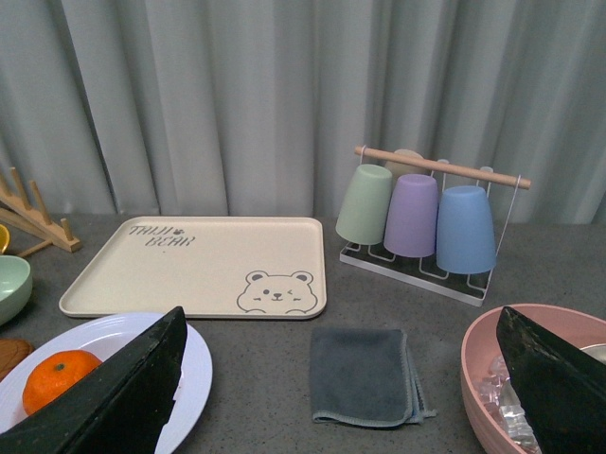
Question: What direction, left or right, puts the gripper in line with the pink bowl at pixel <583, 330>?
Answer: Right.

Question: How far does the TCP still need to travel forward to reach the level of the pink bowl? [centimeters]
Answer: 21.2 centimeters.

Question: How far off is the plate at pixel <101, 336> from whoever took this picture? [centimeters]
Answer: 45.3 centimeters.

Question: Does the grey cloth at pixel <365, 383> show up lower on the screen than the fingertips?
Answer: Yes.

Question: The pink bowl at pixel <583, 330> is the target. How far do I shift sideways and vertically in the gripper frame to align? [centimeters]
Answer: Right 28.5 centimeters, down 21.6 centimeters.

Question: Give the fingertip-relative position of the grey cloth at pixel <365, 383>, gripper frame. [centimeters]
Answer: Right 6.0 centimeters, down 29.0 centimeters, forward 20.5 centimeters.

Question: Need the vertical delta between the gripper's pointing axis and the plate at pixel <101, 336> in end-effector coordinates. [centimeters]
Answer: Down 26.7 centimeters.

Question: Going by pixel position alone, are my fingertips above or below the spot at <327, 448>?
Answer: Above.

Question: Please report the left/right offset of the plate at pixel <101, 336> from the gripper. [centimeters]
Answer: Left 25.3 centimeters.

